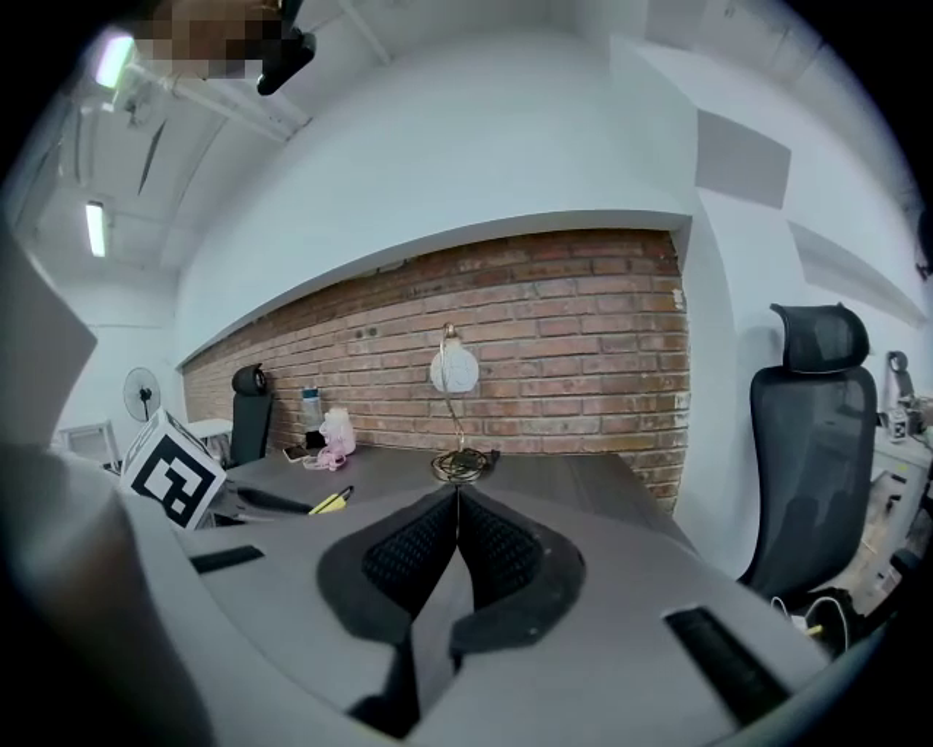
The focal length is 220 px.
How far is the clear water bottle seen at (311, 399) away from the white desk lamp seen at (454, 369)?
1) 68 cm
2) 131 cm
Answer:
1) 68 cm
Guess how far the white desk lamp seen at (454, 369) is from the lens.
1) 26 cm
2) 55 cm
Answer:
2) 55 cm
